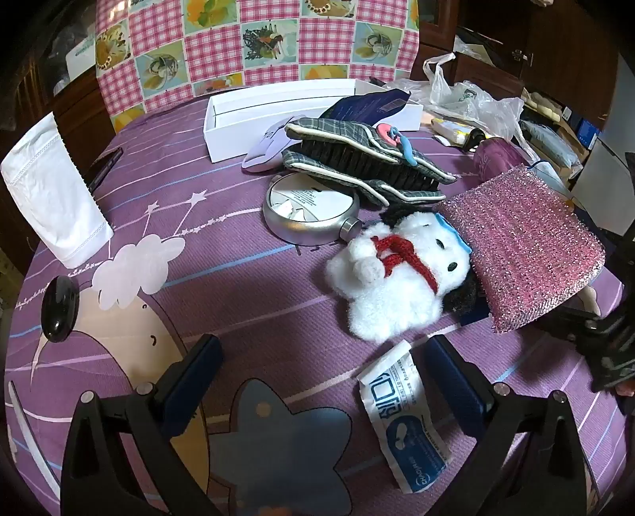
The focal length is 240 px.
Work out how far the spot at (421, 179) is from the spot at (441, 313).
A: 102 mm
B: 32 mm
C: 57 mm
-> A
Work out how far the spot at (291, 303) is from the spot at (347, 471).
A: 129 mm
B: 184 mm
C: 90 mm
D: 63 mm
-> C
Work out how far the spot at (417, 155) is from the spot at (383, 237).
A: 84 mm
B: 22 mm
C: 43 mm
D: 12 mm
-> A
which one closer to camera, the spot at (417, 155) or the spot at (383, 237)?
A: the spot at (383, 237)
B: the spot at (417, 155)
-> A
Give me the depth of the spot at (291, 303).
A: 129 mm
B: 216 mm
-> A
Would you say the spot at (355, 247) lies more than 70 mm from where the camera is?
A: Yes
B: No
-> A
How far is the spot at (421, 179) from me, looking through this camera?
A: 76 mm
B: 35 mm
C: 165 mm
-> C
